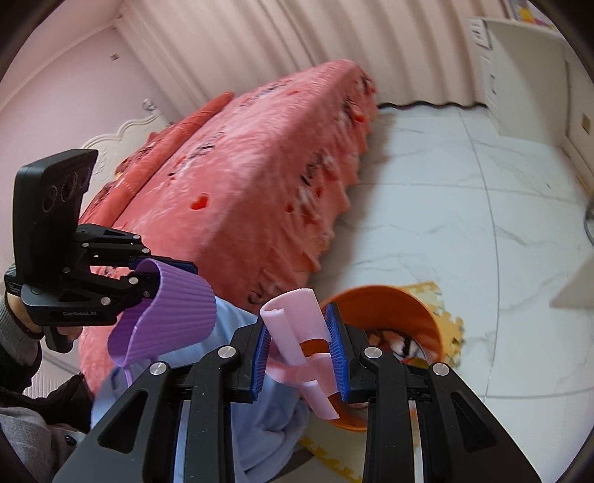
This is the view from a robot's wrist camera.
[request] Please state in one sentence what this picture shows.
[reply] The picture shows a bedroom seen from a gripper camera, with the gripper holding a pink object over an orange container on the floor.
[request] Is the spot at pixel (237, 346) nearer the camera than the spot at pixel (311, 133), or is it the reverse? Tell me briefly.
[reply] The spot at pixel (237, 346) is closest.
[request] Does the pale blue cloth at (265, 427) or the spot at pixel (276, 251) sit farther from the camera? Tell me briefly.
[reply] Farther: the spot at pixel (276, 251)
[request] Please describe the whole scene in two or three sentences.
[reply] A bed with a patterned cover stands along the left side of a room with a shiny tiled floor, and pale curtains hang at the back. In the foreground, black gripper jaws with blue tips hold a pink item near an open container. Another black device with a purple attachment is visible at the left, near a person's hand.
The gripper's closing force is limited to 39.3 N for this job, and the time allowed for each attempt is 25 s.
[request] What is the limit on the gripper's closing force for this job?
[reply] The closing force is limited to 39.3 N.
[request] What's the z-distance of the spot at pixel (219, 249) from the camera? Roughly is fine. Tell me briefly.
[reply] About 17 inches from the camera.
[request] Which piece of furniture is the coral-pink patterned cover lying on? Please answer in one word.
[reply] Bed
